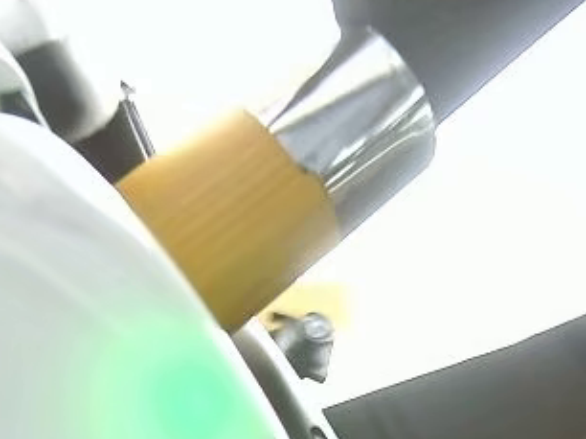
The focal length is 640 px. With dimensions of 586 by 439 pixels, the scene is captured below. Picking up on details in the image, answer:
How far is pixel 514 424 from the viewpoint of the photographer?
1.820 metres

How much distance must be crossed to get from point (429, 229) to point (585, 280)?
0.201 meters

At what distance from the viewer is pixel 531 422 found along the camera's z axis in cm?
181.3

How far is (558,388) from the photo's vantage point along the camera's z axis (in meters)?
1.824

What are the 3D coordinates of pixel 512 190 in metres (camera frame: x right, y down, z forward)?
(0.183, -0.022, 0.554)

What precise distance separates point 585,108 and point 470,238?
134 millimetres

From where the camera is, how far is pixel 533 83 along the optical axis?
1.630 feet

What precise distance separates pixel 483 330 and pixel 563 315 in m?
0.091

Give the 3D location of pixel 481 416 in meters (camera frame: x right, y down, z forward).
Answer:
(0.563, 0.581, 1.836)

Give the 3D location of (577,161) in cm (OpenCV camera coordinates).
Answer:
(23.5, -4.6, 55.2)

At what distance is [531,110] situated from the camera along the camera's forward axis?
511mm

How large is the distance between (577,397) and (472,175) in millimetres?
1547

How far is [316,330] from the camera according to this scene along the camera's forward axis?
336 millimetres

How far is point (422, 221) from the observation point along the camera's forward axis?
55.3cm

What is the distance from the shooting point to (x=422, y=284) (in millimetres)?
597

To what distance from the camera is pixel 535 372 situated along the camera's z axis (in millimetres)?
1840
